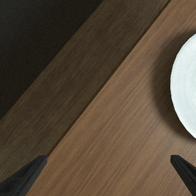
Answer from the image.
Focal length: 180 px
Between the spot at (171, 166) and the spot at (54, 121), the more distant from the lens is the spot at (54, 121).
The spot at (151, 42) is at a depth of 0.205m.
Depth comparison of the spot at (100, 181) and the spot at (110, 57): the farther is the spot at (110, 57).
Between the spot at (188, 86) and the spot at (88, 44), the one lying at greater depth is the spot at (88, 44).
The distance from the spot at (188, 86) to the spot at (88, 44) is 0.770m.
